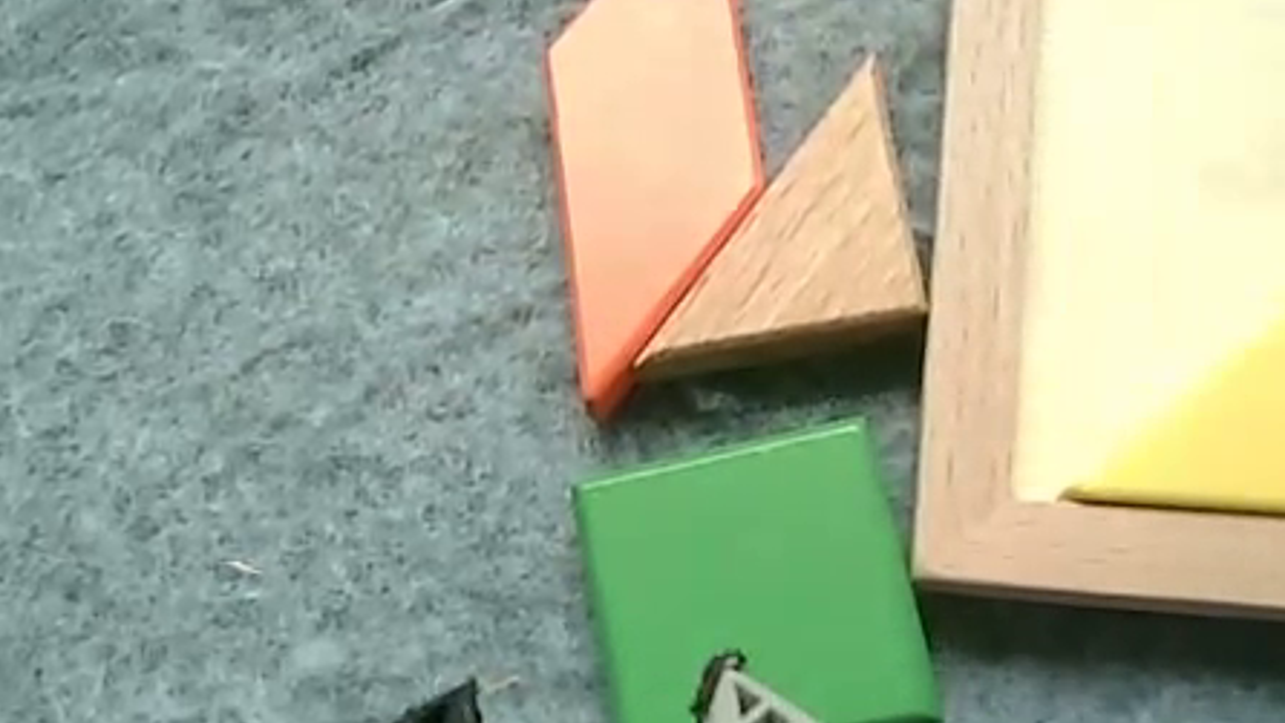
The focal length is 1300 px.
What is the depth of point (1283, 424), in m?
0.136
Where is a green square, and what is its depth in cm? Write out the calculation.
Location: (756, 586)
Opposite edges: (595, 642), (910, 569)
Size in the image = √((910 − 595)² + (642 − 569)²) = 323 px
Physical size ≈ 3.6 cm
Depth = focal length × physical size / size in the image = 1300 × 3.6 / 323 = 14.5 cm
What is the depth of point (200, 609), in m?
0.170
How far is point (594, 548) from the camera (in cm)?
15.0
